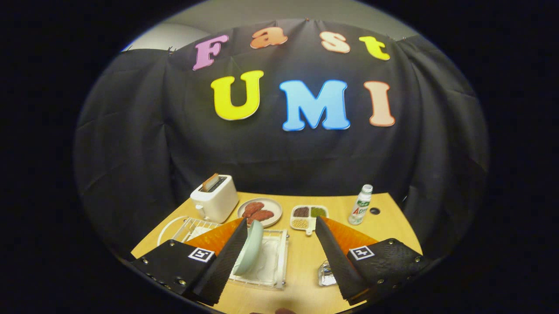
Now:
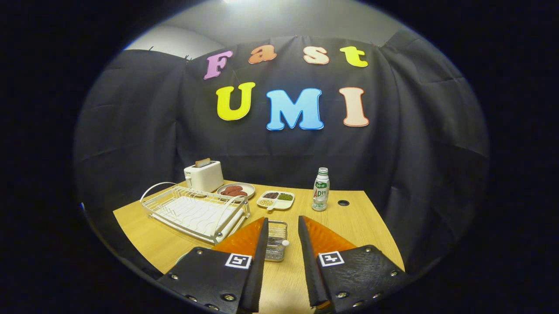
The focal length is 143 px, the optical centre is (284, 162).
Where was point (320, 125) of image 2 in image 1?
[346, 125]
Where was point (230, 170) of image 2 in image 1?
[240, 179]
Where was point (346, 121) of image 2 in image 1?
[372, 120]
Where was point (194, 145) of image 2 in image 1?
[192, 153]
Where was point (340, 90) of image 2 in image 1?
[366, 85]
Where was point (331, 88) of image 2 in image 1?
[356, 82]
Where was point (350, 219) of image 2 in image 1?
[384, 229]
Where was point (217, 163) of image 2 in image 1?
[229, 179]
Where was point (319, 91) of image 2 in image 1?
[344, 84]
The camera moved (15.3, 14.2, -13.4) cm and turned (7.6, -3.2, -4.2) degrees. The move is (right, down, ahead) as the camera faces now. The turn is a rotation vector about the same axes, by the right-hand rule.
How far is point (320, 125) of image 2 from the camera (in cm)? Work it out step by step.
Same point in image 1: (346, 125)
Lens distortion: too large to triangulate
Depth: about 79.9 cm
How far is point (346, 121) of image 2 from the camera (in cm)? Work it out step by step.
Same point in image 1: (372, 120)
Lens distortion: too large to triangulate
Depth: about 76.1 cm
